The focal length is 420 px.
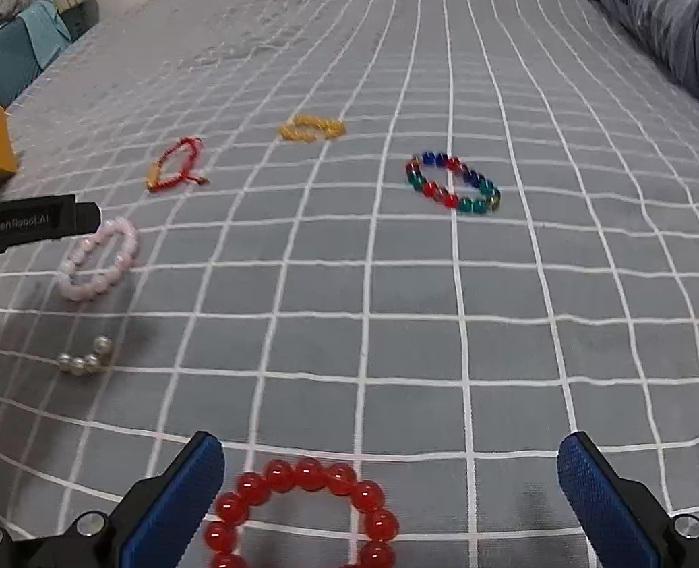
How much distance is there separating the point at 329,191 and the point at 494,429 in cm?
19.2

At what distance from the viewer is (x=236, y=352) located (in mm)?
209

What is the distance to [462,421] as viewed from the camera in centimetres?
17.3

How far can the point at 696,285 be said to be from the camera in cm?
19.8

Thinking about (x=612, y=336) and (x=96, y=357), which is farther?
(x=96, y=357)

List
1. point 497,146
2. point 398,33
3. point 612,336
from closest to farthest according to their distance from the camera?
1. point 612,336
2. point 497,146
3. point 398,33

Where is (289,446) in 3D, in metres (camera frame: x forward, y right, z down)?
(0.175, -0.028, 0.072)

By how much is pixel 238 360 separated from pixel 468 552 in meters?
0.14

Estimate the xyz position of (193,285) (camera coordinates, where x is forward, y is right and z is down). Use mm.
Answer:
(243, -96, 0)

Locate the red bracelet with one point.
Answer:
[302,531]

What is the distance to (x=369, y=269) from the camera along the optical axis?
0.771 feet

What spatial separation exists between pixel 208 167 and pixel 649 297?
34.3cm

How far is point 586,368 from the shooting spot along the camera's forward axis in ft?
0.59

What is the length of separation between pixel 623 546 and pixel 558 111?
1.323ft

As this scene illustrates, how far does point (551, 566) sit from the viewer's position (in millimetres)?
121

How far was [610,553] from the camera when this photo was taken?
0.210ft

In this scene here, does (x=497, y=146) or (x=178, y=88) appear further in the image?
(x=178, y=88)

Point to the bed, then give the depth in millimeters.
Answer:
[587, 321], 197 millimeters

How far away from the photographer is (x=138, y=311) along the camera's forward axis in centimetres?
23.7
